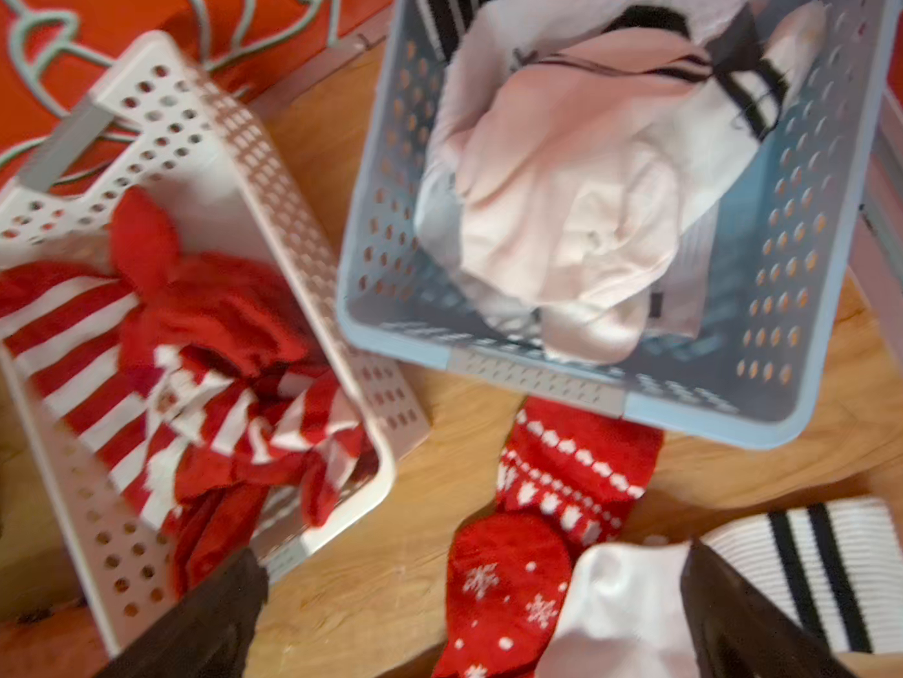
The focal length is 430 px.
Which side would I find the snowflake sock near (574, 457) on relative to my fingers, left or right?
right

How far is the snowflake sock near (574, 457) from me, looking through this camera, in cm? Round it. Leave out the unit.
26

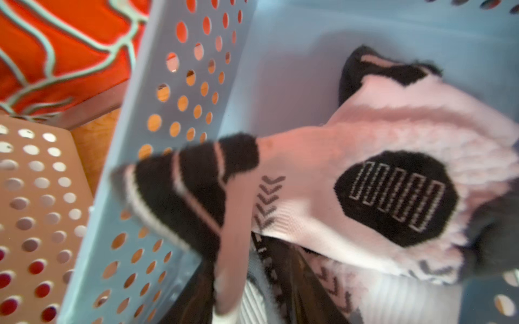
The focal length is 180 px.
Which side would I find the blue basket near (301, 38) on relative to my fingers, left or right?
right

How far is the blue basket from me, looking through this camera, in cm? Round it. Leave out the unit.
14

